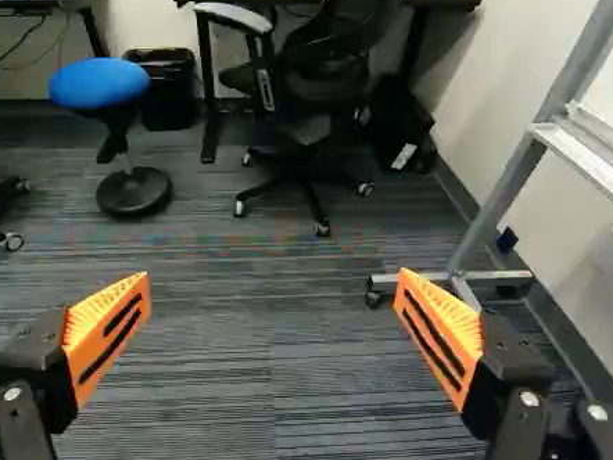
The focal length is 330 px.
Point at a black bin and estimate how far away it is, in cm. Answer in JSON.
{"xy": [167, 105], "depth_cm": 191.8}
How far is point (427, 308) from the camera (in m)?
0.146
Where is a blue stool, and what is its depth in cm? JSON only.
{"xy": [103, 89], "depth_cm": 107.8}
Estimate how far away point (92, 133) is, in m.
2.003
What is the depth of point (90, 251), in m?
1.305
